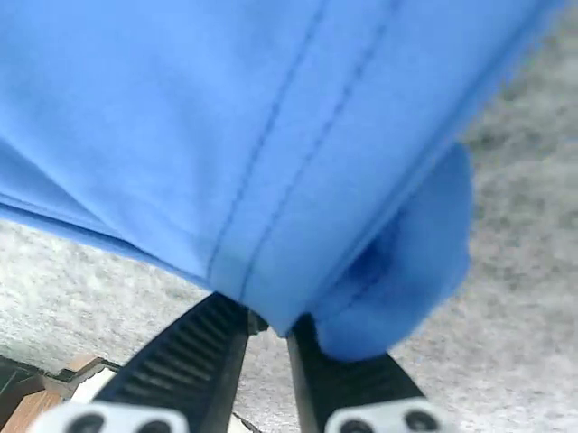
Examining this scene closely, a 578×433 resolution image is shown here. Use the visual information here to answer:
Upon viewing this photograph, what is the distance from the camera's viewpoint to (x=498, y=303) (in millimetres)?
105

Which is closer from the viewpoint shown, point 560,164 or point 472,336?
point 560,164

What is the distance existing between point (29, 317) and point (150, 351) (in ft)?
0.441

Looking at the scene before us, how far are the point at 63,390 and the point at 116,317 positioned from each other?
132 mm

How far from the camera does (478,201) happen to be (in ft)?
0.273

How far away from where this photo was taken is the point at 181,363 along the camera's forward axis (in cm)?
8.9

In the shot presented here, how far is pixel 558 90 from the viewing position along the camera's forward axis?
2.59 inches

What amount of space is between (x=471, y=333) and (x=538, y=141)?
65 millimetres

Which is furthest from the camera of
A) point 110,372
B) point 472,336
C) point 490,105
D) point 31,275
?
point 110,372

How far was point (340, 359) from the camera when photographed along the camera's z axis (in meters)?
0.096

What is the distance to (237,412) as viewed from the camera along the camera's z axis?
20.0 centimetres

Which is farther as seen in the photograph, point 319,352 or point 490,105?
point 319,352

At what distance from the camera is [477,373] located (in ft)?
0.433

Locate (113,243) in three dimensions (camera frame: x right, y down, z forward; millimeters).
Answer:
(-55, 8, 121)

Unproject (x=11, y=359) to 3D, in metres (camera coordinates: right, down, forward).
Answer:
(-0.172, 0.086, 0.243)

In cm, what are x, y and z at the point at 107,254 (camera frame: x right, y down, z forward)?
(-6.2, 1.2, 13.3)

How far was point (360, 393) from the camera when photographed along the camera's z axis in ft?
0.275

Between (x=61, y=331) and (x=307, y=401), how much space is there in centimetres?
15.2

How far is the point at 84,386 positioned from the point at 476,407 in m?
0.201

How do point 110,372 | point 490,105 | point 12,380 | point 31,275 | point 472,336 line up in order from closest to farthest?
point 490,105 < point 472,336 < point 31,275 < point 110,372 < point 12,380

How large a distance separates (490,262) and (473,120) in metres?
0.040

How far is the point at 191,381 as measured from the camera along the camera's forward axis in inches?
3.37

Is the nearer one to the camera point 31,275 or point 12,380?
point 31,275
